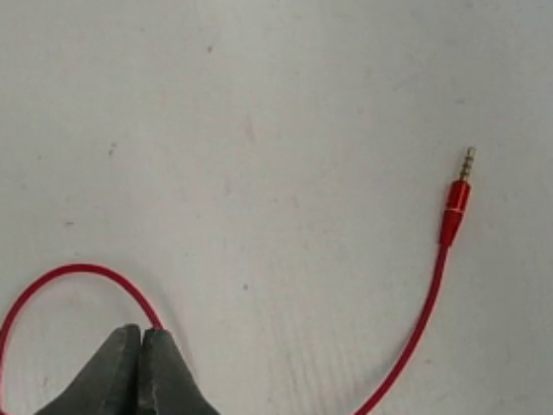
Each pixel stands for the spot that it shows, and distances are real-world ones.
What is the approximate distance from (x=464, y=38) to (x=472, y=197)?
0.213 ft

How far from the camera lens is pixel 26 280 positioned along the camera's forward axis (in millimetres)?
287

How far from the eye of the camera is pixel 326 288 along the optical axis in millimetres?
295

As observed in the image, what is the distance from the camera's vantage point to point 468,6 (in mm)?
327

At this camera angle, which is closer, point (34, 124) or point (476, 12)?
point (34, 124)

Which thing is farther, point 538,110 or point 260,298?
point 538,110

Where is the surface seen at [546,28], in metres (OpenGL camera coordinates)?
(0.105, 0.070, -0.327)

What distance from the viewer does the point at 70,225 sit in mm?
294

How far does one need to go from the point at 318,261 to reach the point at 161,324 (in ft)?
0.209

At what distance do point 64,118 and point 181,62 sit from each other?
0.052 m

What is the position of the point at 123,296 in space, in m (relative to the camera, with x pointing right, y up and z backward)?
(-0.058, -0.034, -0.289)

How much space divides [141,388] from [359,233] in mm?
200

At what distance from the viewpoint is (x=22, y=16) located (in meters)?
0.314

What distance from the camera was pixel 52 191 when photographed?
297mm

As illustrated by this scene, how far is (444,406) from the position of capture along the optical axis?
0.944 feet

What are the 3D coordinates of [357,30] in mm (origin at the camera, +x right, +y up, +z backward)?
(31, 70, -322)

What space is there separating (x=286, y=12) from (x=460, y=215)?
10.6 cm

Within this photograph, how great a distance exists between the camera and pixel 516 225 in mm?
306

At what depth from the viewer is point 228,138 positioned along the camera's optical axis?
0.307m

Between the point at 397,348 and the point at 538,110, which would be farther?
the point at 538,110

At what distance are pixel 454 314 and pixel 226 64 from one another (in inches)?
5.13
